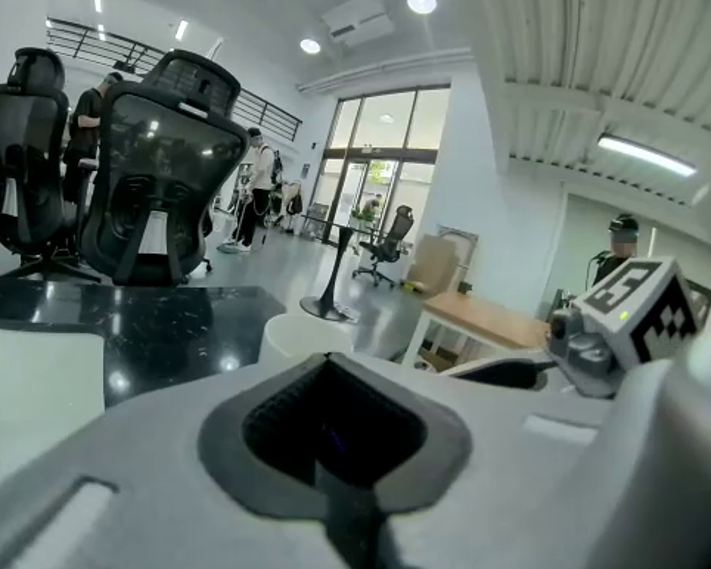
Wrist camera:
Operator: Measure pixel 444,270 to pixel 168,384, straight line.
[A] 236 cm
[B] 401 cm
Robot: B
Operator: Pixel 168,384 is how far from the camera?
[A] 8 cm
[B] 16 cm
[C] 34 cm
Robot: B
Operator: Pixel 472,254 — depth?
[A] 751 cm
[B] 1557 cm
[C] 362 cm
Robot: C
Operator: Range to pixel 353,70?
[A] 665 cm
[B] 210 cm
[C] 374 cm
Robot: C
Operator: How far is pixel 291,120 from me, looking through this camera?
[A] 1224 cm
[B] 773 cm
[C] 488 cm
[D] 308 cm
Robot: C
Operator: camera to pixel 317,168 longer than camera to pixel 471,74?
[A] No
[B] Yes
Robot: B
